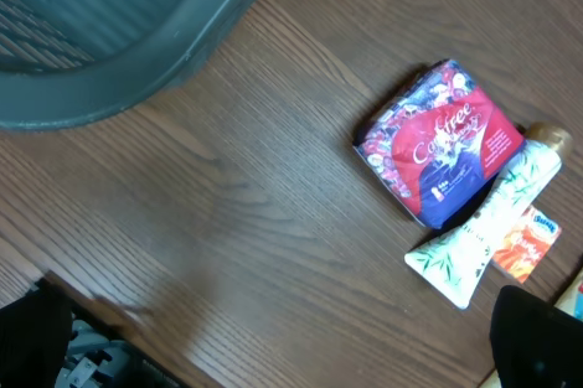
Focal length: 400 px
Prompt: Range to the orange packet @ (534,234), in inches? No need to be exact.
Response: 17

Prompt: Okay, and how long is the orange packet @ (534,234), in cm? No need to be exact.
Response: 7

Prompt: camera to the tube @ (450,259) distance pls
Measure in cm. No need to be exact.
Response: 40

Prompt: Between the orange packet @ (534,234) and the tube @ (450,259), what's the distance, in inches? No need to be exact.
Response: 4

